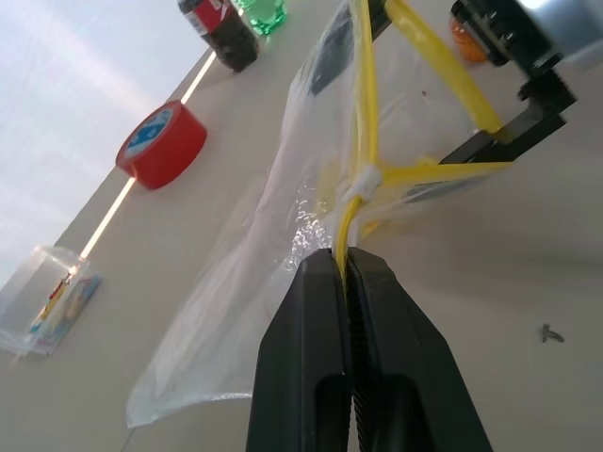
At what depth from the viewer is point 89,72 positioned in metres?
0.725

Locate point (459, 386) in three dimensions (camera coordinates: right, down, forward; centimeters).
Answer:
(2.6, 2.6, 6.0)

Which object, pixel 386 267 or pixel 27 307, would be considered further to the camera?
pixel 27 307

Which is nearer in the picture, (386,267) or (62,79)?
(386,267)

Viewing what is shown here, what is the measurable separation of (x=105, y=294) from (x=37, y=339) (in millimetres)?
71

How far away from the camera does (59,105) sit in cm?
69.7

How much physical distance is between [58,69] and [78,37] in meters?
0.075

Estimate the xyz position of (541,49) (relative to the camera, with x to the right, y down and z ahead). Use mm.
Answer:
(73, -55, 112)

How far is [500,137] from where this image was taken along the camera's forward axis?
14.2 centimetres

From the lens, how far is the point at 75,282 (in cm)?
37.2

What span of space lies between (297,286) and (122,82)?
85.2 centimetres

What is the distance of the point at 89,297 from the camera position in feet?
1.233

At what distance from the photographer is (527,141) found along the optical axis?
13.8 centimetres

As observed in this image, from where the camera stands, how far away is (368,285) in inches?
2.93

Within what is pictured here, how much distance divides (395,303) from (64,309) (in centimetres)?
38.3

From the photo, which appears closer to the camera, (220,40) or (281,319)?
(281,319)

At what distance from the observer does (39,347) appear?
34.1cm

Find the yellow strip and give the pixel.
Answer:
[362, 141]
